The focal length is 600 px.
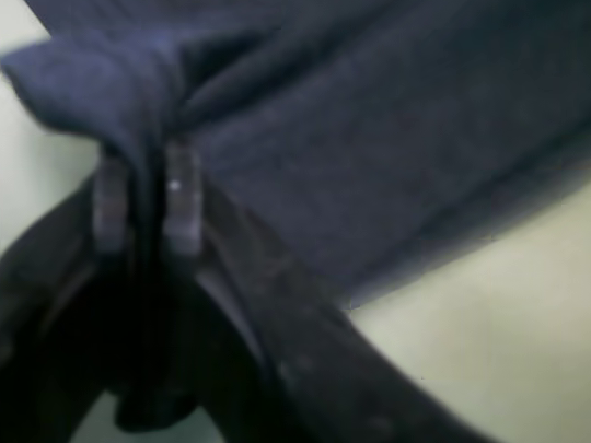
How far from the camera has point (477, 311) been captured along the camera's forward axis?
20.2cm

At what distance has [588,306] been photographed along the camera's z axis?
0.21 m

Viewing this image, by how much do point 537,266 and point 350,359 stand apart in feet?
0.50

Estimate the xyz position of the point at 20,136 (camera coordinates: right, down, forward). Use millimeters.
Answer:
(-84, -26, 169)

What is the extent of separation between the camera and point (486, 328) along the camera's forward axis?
0.661 feet

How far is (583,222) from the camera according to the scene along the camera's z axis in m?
0.21

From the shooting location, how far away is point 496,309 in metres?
0.20

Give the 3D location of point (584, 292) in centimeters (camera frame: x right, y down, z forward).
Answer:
(8.7, 2.2, 21.2)

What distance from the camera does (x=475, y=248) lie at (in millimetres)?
202

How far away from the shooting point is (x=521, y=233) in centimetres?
20.8

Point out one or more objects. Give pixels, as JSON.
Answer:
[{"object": "T-shirt", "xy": [119, 81]}]

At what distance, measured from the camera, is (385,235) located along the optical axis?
0.18m
